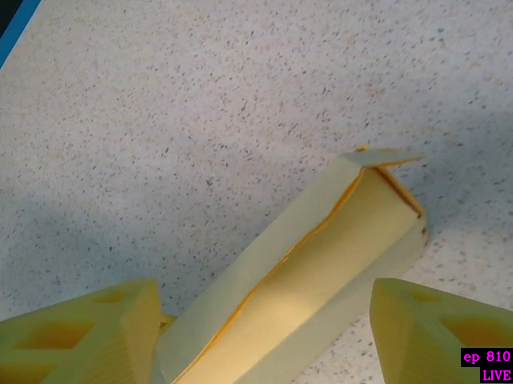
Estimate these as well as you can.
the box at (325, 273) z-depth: 15cm
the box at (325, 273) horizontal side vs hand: right
